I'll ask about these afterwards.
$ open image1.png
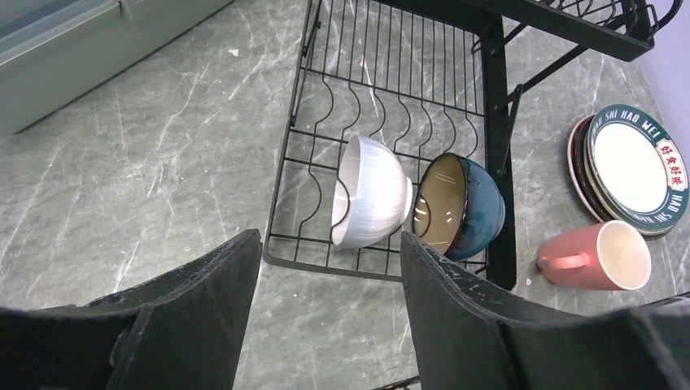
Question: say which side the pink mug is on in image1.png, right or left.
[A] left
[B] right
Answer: [B]

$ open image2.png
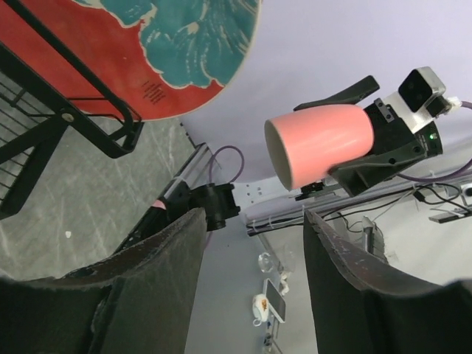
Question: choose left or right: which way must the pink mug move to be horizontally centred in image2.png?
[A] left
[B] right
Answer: [A]

